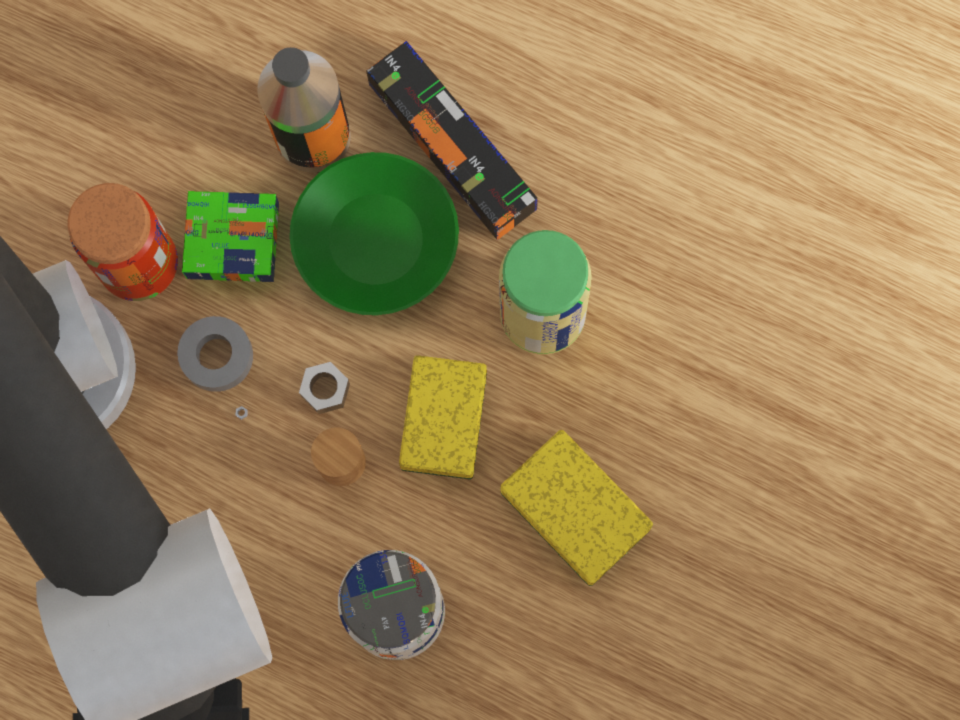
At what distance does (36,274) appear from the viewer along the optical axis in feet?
5.101

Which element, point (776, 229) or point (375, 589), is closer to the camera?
point (375, 589)

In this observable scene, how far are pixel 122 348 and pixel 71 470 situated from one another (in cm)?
50.9

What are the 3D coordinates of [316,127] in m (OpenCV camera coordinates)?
(-0.139, -0.197, 1.602)

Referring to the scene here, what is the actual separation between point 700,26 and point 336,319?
43.0cm

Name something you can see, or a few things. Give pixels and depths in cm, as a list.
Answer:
- sponge (576, 507): 160.9 cm
- nut (318, 374): 165.5 cm

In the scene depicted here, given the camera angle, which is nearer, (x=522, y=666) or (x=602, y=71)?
(x=522, y=666)

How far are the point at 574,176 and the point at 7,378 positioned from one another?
2.309 ft

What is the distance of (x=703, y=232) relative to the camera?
1692mm

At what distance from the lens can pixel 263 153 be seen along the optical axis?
1716mm

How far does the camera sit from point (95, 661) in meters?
1.144

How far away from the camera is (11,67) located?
1.737 m

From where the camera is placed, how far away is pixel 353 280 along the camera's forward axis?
5.525ft

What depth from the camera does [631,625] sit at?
1619 millimetres

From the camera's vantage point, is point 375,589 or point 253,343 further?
point 253,343

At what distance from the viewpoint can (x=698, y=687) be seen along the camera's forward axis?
1607 millimetres

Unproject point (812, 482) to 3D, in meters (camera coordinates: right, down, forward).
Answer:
(0.289, 0.107, 1.643)

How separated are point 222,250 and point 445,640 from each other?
39.4cm
